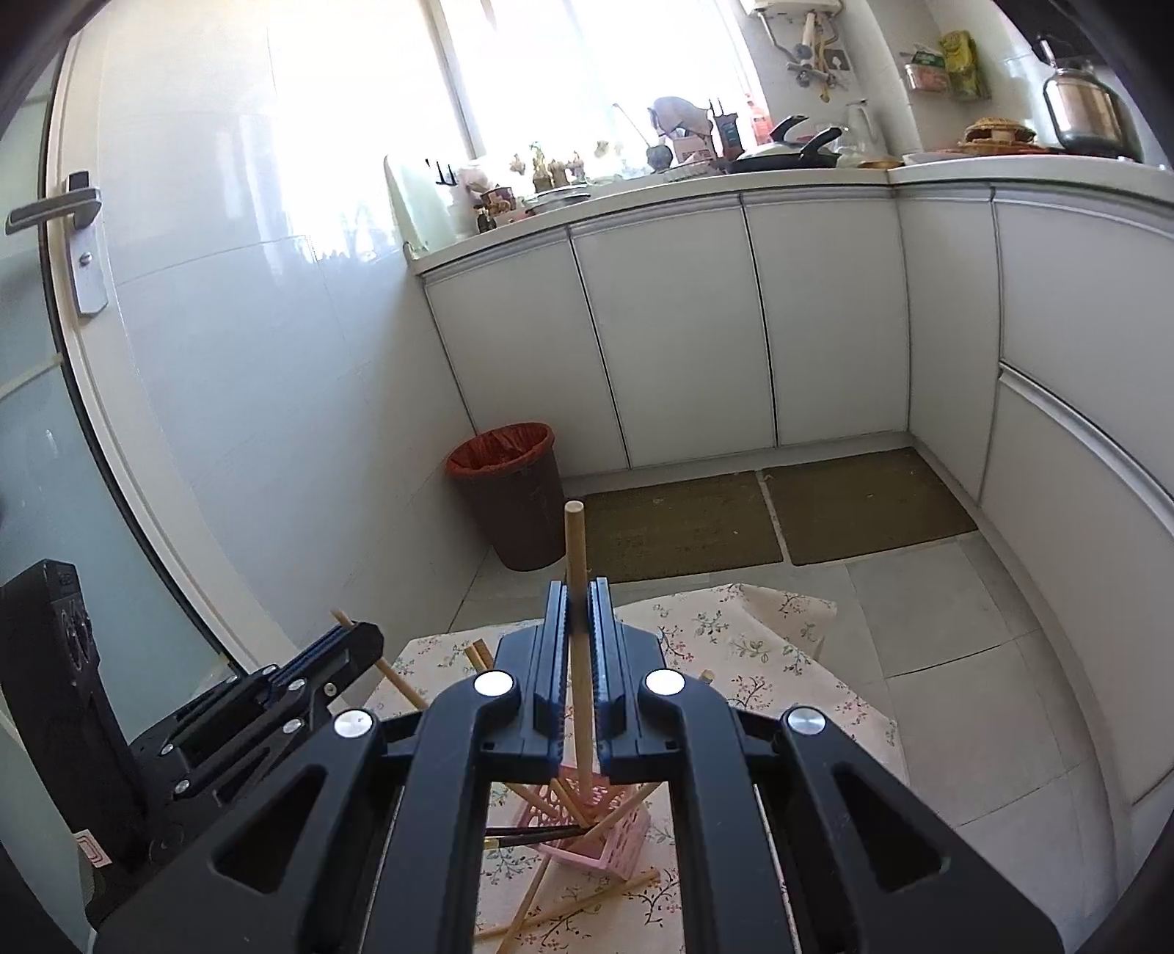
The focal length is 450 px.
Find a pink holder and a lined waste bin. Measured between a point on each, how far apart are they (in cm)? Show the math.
Pink holder: at (613, 853), depth ~ 23.5 cm
Lined waste bin: at (507, 478), depth ~ 94.6 cm
Difference in the image plane ~ 31.8 cm
Depth difference = 94.6 - 23.5 = 71.1 cm
Straight-line distance = sqrt(difference in the image plane**2 + depth difference**2) = sqrt(31.8**2 + 71.1**2) = 77.9 cm
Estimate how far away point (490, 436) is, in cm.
113.5
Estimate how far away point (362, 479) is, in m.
0.77
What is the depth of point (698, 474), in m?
1.21
